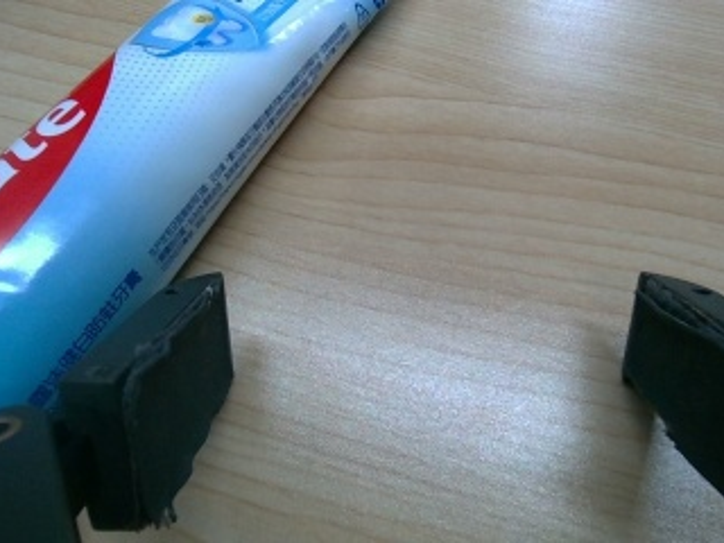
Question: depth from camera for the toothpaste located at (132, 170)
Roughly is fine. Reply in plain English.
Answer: Approximately 10 centimetres.

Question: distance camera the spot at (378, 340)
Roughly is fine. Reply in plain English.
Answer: 11 centimetres, roughly.

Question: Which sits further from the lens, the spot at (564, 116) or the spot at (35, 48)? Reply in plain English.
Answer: The spot at (35, 48) is more distant.

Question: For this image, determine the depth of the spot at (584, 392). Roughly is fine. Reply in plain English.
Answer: Somewhere near 10 centimetres.

